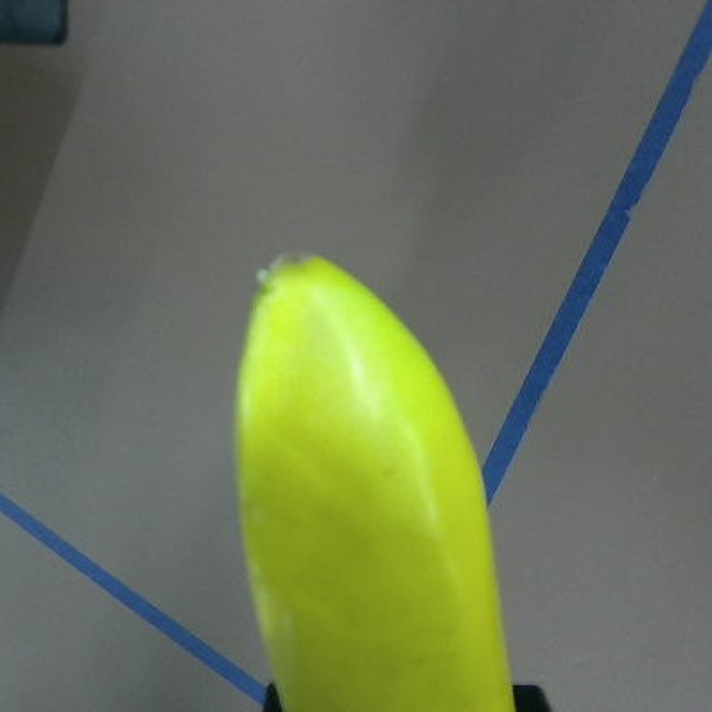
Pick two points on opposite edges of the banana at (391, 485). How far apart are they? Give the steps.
Real size: about 4.3 cm
Endpoints: (241, 506), (479, 473)
Size in pixels = sqrt((479 - 241)^2 + (506 - 473)^2) = 240 px
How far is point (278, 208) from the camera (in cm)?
41.0
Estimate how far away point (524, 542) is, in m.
0.37
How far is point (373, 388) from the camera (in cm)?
13.9
